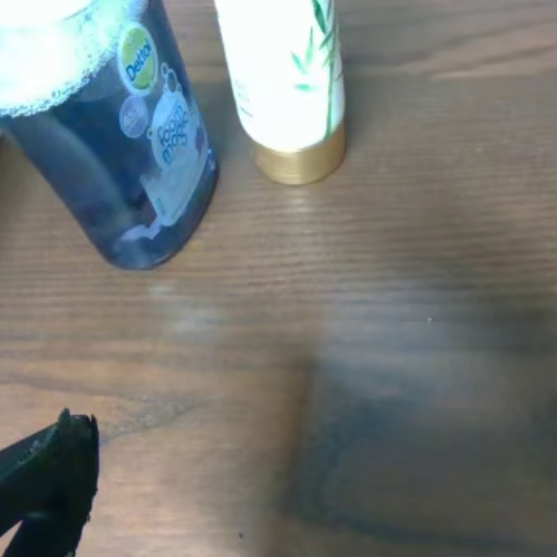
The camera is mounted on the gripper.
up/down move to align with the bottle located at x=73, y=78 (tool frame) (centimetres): up by 6.3
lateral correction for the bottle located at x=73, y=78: left
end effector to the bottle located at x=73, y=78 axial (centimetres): 9.0
